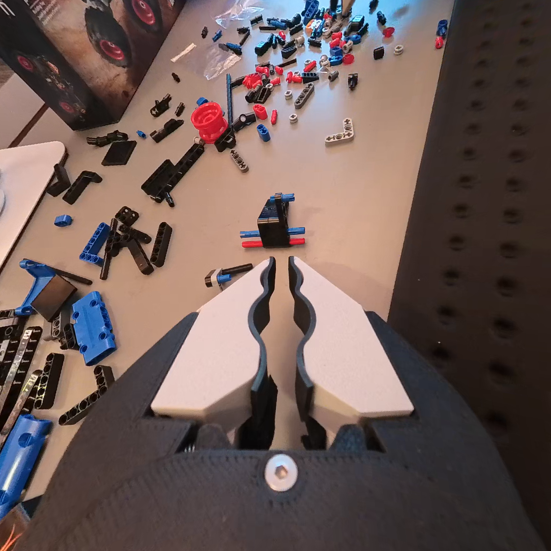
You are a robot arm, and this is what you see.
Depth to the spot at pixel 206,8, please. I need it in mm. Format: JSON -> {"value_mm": 401}
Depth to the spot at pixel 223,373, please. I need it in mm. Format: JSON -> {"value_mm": 72}
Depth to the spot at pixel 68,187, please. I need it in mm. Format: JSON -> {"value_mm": 303}
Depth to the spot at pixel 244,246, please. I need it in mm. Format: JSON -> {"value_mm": 200}
